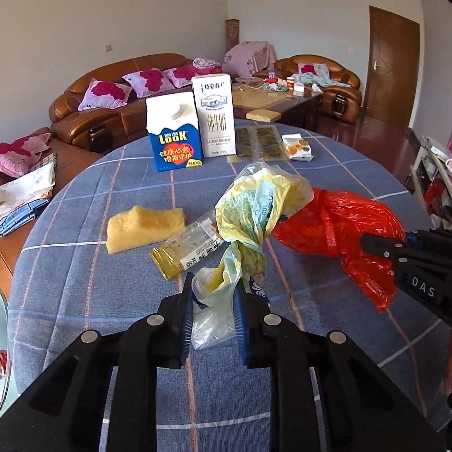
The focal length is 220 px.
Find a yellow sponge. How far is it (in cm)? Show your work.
Location: (145, 228)
Edge pixels: (139, 205), (149, 244)
Apparent size = √((149 - 139)² + (244 - 205)²) = 40 px
Physical size ≈ 4.0 cm
Distance = focal length × physical size / apparent size = 220 × 4.0 / 40 = 22.0 cm
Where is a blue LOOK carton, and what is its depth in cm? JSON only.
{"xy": [175, 135], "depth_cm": 28.5}
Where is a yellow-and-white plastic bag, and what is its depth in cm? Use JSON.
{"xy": [255, 213], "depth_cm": 13.7}
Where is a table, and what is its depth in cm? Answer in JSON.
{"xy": [79, 276], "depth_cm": 18.8}
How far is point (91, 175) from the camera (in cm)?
31.7
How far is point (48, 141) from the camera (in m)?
1.41
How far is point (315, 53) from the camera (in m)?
2.39
